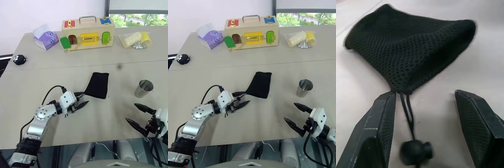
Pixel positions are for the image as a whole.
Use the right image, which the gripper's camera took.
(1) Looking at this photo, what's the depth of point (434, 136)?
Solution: That's 8.9cm.
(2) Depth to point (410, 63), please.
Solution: Point (410, 63) sits about 11.1cm away.
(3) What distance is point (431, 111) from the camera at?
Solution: 10.0cm or so.
